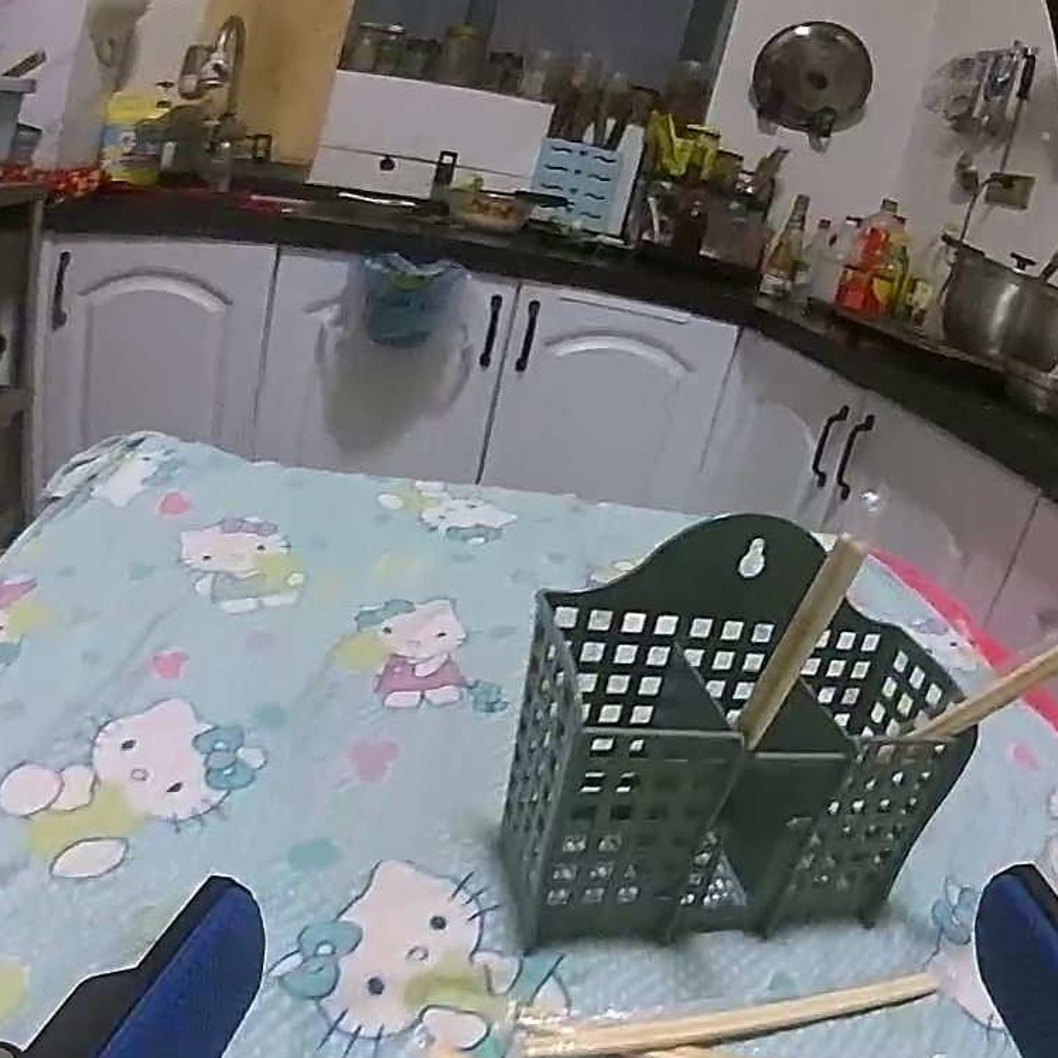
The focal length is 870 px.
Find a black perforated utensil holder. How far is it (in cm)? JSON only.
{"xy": [644, 821], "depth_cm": 31.5}
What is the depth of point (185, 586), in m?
0.502
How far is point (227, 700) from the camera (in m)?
0.418
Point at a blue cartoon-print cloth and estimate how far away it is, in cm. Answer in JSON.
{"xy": [219, 666], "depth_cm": 44.0}
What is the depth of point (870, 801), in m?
0.346
